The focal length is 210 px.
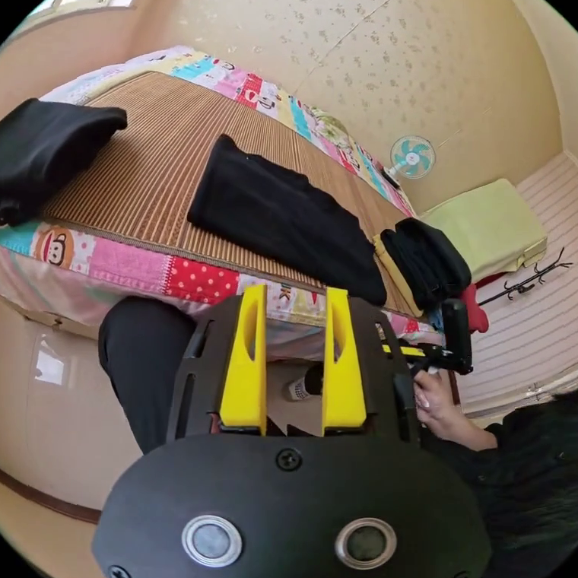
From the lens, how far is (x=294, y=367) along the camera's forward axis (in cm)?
101.6

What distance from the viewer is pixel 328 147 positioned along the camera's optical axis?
1.038m

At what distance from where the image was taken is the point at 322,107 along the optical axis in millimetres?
1281

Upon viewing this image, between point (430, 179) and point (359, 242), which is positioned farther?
point (430, 179)

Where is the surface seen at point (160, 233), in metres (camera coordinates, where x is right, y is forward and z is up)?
(-0.198, 0.291, 0.084)

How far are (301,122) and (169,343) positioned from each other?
1266 mm

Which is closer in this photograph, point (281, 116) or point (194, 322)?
point (194, 322)

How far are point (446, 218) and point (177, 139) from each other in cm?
261.1

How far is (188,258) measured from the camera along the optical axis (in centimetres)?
30.0

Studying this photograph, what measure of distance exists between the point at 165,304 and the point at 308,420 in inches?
35.81

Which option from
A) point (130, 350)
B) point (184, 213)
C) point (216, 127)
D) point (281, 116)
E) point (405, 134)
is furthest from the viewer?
point (405, 134)

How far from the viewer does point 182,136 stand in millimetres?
422

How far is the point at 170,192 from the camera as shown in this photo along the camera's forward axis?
0.335 meters

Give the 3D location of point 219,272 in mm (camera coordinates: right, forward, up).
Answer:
(-108, 325, 25)

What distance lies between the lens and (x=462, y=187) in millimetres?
1796

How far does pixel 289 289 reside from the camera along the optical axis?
39.3 cm

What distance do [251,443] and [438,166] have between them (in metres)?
2.541

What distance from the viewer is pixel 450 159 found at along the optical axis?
1.541 meters

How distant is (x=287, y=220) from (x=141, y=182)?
29.5 cm

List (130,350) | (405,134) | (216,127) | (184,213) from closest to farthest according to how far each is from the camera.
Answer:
1. (130,350)
2. (184,213)
3. (216,127)
4. (405,134)

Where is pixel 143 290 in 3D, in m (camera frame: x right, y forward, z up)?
(-0.210, 0.270, -0.002)

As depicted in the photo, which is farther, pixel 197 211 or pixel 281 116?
pixel 281 116

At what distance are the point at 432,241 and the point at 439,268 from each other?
9.4cm
